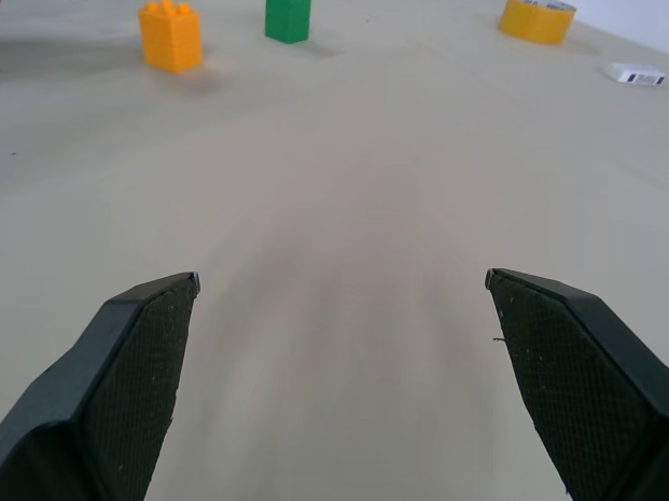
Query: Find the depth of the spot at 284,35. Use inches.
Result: 16.2 in
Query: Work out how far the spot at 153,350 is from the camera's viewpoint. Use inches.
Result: 2.9 in
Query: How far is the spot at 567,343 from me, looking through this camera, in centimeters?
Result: 7.2 cm
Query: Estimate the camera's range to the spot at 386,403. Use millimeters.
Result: 142 mm
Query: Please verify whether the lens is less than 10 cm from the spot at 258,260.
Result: No
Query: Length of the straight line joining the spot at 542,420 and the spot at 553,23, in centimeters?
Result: 63.4 cm
